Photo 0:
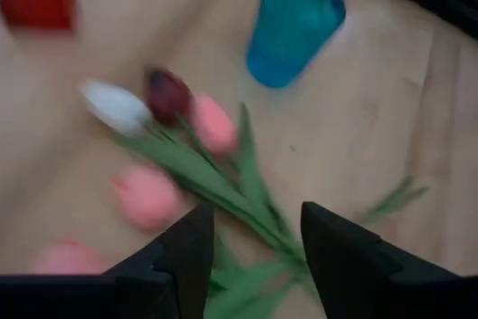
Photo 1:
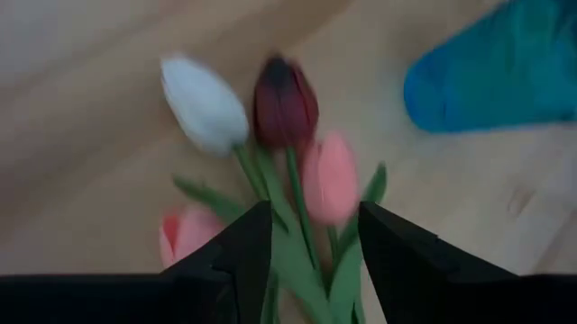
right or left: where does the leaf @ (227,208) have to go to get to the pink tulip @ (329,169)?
right
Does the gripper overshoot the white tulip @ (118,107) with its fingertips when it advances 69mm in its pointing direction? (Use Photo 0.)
No
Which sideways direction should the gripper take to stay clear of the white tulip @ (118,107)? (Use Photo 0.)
right
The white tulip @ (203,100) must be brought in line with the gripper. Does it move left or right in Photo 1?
right
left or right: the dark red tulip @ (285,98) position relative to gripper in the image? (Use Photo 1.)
left
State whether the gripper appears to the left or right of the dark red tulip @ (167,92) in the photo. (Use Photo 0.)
right
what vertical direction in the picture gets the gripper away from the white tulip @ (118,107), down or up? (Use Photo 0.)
down
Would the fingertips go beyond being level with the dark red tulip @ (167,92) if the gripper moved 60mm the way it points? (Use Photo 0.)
No
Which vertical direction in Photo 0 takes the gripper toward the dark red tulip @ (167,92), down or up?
up
